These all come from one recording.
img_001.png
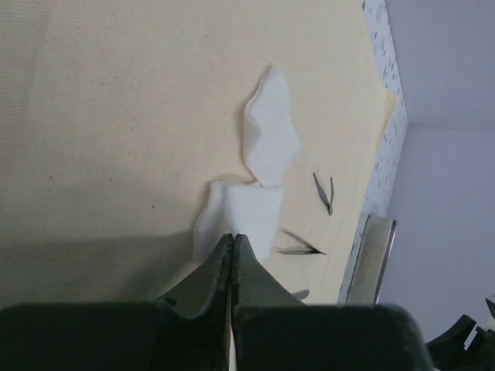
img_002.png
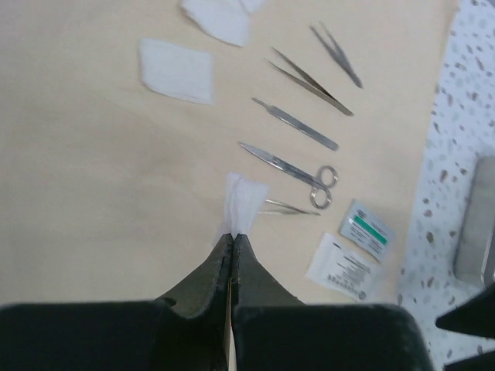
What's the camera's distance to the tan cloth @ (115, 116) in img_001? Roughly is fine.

Approximately 9 cm.

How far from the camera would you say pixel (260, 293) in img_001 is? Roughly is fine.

It's 8 cm away.

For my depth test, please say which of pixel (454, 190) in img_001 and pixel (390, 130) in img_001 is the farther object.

I'd go with pixel (454, 190) in img_001.

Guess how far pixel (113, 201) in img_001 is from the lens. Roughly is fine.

Approximately 10 cm.

